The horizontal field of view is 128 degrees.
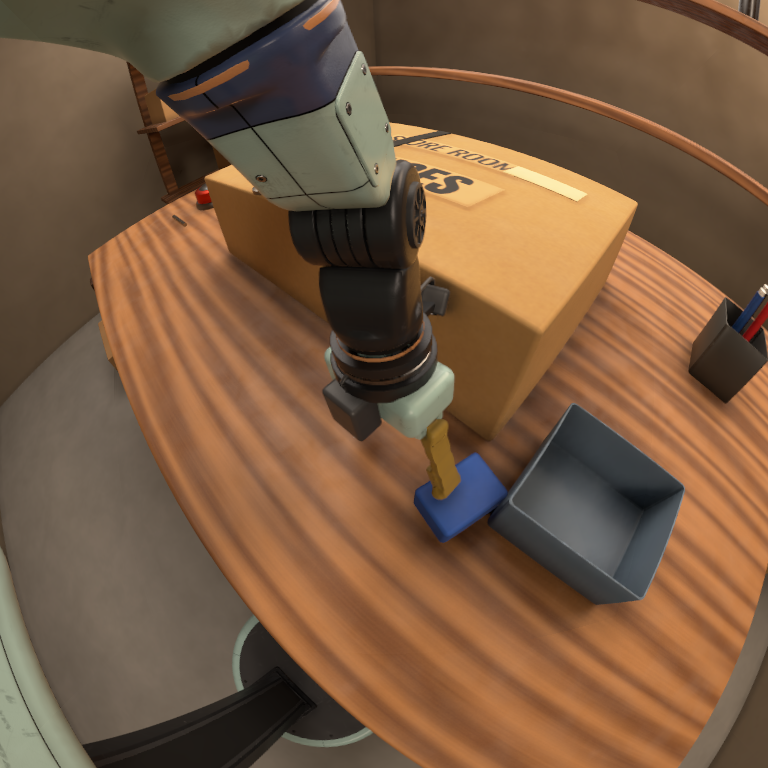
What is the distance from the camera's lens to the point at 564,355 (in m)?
0.443

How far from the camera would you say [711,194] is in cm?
108.4

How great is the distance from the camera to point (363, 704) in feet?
0.710

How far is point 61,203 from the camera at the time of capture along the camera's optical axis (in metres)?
1.149

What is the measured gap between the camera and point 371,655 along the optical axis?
247 mm

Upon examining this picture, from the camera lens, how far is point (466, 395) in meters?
0.346

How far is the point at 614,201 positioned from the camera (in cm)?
38.6

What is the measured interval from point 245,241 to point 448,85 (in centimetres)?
244.0

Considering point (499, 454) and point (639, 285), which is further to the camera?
point (639, 285)

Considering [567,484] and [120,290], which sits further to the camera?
[120,290]

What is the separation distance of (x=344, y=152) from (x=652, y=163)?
231.7cm

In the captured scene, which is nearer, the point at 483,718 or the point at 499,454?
the point at 483,718

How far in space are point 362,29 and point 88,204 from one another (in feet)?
7.843

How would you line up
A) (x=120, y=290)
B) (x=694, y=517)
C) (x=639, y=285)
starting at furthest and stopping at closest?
(x=120, y=290), (x=639, y=285), (x=694, y=517)

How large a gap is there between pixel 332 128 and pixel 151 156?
2362mm

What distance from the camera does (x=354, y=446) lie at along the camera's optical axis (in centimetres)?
37.7

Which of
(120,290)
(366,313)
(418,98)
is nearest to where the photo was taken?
(366,313)

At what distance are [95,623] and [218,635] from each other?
0.569 metres

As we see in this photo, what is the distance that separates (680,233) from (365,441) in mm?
2308

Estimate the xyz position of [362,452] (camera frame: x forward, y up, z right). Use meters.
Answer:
(0.372, -0.075, -0.024)

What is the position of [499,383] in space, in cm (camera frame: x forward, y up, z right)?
(29.5, 0.0, 10.3)

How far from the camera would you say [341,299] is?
6.58 inches

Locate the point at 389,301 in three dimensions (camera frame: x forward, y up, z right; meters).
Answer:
(0.160, 0.039, 0.003)
